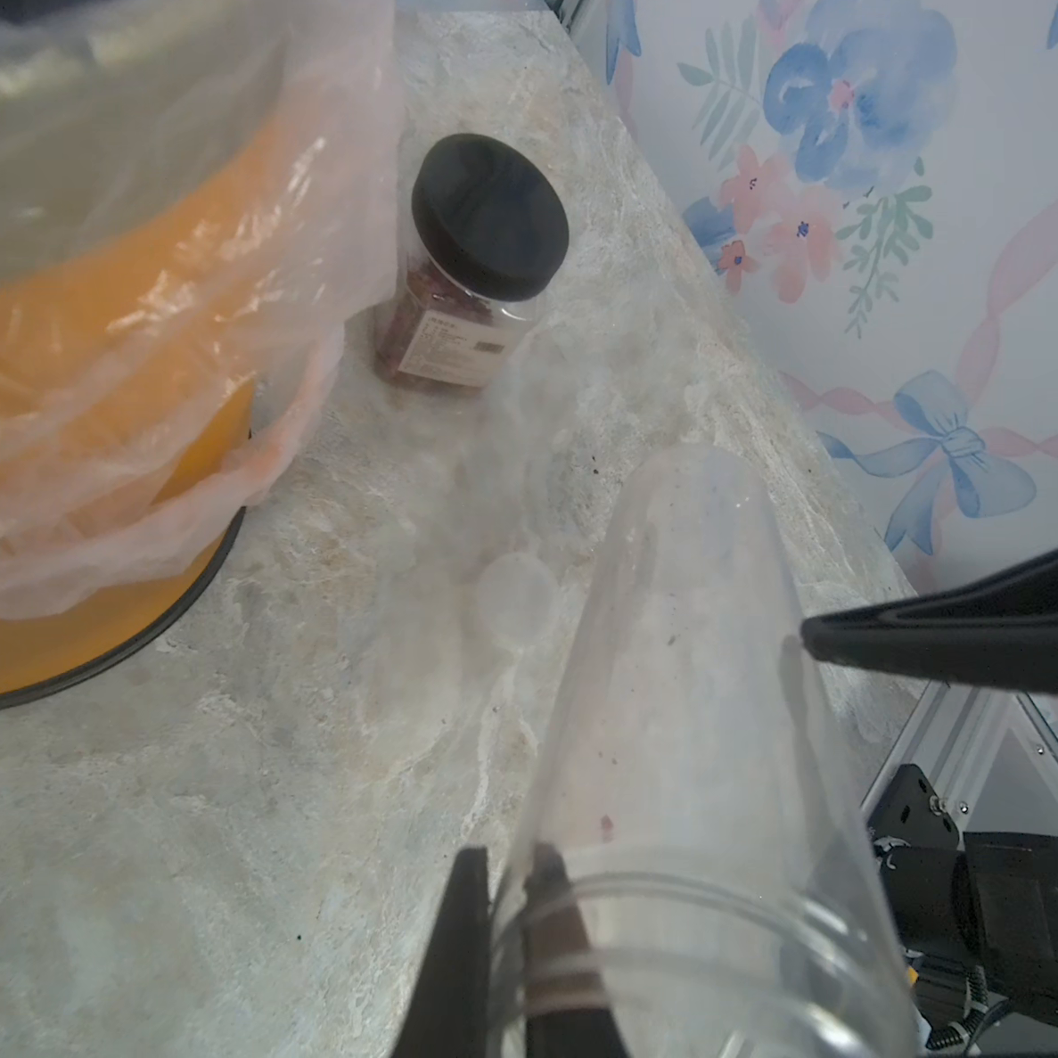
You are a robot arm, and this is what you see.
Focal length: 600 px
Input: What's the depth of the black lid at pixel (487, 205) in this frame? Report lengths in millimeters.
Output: 306 millimeters
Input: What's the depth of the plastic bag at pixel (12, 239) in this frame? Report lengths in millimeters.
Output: 76 millimeters
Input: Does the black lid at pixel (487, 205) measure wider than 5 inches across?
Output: no
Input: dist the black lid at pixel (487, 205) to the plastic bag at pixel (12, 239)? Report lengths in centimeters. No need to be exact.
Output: 27 centimeters
